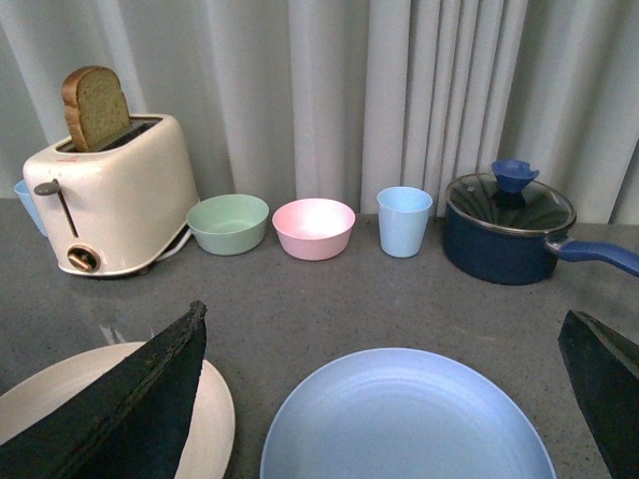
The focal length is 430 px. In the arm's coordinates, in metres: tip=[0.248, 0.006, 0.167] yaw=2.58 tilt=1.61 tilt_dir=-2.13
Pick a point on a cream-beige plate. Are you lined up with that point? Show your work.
Cream-beige plate: pixel (43, 388)
Spot straight below the gripper: below the picture
Error right in the picture ≈ -0.288 m
Error up in the picture ≈ 0.192 m
Picture right, in the arm's axes = (cos(yaw), sin(yaw)) = (cos(2.58), sin(2.58)) = (-0.846, 0.533)
Picture up, in the arm's axes = (-sin(yaw), cos(yaw)) = (-0.533, -0.846)
Move = error right × picture right + error up × picture up = -0.288 × (-0.846, 0.533) + 0.192 × (-0.533, -0.846) = (0.141, -0.316) m
New position = tip + move = (0.248, 0.006) + (0.141, -0.316) = (0.389, -0.310) m
Distance to move = √(0.141² + (-0.316)²) = 0.346 m
Lined up (within 0.02 m)? 0.346 ≥ 0.02, so no
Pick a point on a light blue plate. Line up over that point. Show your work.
Light blue plate: pixel (405, 426)
Spot straight below the gripper: below the picture
Error right in the picture ≈ 0.037 m
Error up in the picture ≈ 0.171 m
Picture right, in the arm's axes = (cos(yaw), sin(yaw)) = (cos(2.58), sin(2.58)) = (-0.846, 0.533)
Picture up, in the arm's axes = (-sin(yaw), cos(yaw)) = (-0.533, -0.846)
Move = error right × picture right + error up × picture up = 0.037 × (-0.846, 0.533) + 0.171 × (-0.533, -0.846) = (-0.122, -0.125) m
New position = tip + move = (0.248, 0.006) + (-0.122, -0.125) = (0.126, -0.119) m
Distance to move = √((-0.122)² + (-0.125)²) = 0.175 m
Lined up before moving (within 0.02 m)? 0.175 ≥ 0.02, so no
